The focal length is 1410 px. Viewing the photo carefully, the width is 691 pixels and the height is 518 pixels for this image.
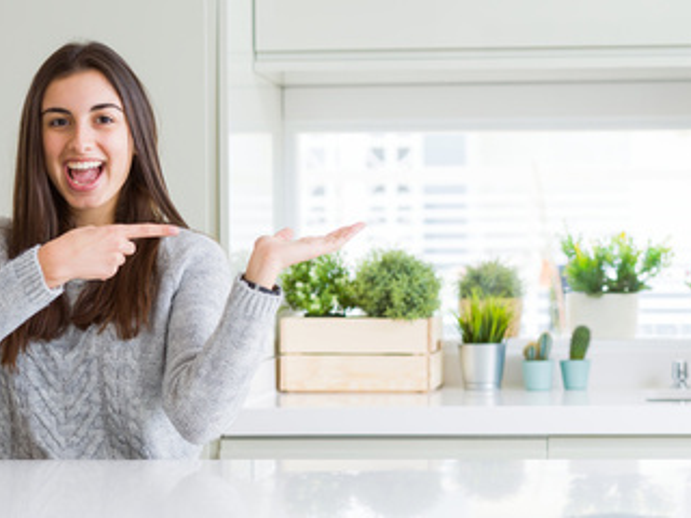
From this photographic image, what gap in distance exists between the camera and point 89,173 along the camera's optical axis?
5.59ft

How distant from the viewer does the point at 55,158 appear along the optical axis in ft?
5.66

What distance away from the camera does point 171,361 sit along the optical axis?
5.32ft

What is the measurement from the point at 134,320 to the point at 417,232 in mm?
1599

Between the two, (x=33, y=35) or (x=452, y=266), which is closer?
(x=33, y=35)

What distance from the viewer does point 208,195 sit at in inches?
103

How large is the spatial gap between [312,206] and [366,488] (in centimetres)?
200

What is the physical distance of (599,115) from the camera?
10.2ft

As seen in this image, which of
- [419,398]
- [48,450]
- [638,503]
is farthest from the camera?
[419,398]

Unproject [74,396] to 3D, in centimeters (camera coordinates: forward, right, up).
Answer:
(166, -31, -16)

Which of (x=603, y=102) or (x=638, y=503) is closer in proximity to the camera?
(x=638, y=503)

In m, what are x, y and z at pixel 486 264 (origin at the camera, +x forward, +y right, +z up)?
(3.03, 0.31, -0.01)

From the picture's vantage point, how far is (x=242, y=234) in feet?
8.90

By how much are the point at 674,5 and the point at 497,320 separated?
28.4 inches

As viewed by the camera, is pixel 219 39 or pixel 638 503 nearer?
pixel 638 503

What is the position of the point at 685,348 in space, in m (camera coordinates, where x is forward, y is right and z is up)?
(3.02, 0.74, -0.19)

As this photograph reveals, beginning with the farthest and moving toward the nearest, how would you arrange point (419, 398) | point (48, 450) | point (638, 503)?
point (419, 398) → point (48, 450) → point (638, 503)

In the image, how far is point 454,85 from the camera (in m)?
3.11

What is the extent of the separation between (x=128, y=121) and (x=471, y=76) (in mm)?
1446

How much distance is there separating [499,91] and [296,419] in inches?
39.5

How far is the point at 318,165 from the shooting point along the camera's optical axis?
10.5 ft

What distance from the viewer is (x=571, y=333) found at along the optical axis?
10.1 ft

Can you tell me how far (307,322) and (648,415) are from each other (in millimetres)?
698
